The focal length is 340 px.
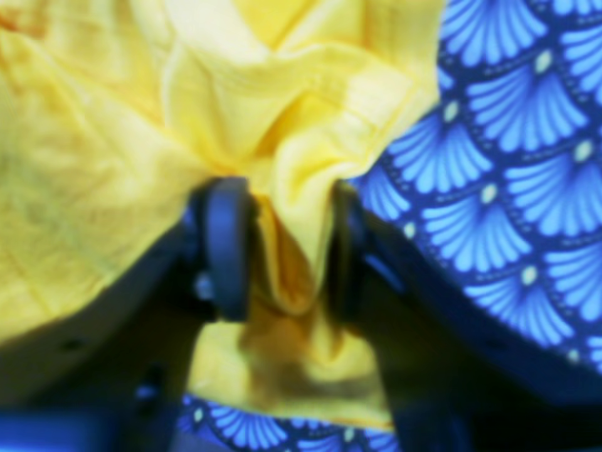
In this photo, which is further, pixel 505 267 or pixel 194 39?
pixel 505 267

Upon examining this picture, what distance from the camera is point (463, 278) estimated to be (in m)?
0.117

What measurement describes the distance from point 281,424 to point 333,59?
131 mm

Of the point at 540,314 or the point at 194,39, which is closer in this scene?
the point at 194,39

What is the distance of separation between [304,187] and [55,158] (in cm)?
7.4

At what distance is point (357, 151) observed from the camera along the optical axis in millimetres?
101

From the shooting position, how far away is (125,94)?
9.9cm

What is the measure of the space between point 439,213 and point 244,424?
0.364ft

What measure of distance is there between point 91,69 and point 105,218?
0.044 metres

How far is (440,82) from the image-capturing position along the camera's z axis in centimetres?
10.9

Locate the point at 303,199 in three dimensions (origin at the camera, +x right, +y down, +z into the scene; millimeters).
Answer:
(0, -7, 97)

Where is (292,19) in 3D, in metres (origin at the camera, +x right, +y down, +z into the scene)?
(-0.002, -0.056, 0.093)

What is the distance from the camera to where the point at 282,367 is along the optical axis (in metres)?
0.107

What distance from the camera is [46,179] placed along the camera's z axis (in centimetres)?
9.8

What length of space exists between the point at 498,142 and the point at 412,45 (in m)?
0.040

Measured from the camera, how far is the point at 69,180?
98mm

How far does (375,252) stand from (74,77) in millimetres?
100

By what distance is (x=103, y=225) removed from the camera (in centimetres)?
10.2

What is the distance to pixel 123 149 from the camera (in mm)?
99

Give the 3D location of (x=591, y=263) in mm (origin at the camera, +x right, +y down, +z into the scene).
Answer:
(91, 12, 111)
